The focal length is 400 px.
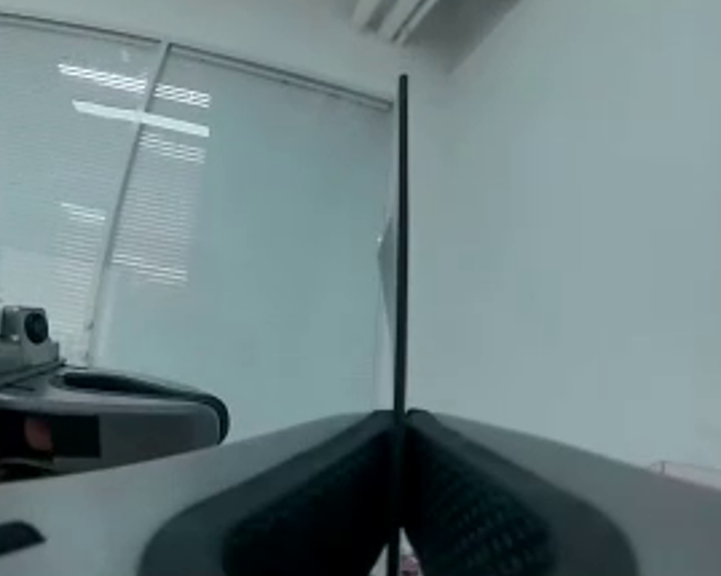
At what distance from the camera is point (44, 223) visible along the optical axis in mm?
1248

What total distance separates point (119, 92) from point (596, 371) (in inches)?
72.21

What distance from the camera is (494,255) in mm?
1347

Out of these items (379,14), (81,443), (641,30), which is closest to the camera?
(81,443)

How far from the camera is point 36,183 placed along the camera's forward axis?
4.056 feet

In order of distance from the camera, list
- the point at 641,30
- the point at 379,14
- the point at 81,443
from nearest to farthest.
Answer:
the point at 81,443 < the point at 641,30 < the point at 379,14

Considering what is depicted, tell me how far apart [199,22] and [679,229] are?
6.046ft

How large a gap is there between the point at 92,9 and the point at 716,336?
2.308 meters

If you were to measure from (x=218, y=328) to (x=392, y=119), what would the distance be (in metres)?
1.140

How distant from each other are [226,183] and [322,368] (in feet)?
2.596

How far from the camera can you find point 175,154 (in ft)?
4.617

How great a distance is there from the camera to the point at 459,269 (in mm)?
1551

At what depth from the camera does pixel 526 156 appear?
1.220 meters

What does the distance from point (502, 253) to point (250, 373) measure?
99.0 cm

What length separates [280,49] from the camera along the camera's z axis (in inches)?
60.45

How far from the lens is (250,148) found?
1497 mm

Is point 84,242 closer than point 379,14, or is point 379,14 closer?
point 84,242

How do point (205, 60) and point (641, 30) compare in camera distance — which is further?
point (205, 60)

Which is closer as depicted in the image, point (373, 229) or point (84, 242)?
point (84, 242)

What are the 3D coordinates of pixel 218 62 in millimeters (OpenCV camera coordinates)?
(-598, -897, 1454)

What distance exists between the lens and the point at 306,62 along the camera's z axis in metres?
1.569

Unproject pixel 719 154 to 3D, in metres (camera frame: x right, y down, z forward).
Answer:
(0.740, -0.251, 0.622)

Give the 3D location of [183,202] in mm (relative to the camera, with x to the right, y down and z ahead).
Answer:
(-655, -301, 1416)
